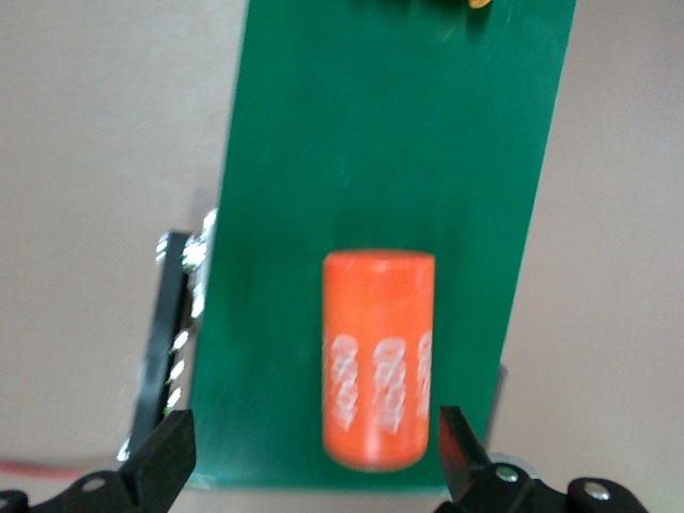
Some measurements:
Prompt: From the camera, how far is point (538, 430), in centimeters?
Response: 30.3 cm

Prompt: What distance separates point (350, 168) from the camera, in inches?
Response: 7.4 in

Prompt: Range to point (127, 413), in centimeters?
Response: 25.0 cm

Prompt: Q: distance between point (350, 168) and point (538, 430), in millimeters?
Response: 247 mm

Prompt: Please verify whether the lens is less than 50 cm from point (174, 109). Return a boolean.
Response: True

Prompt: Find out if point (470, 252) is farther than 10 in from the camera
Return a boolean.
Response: False

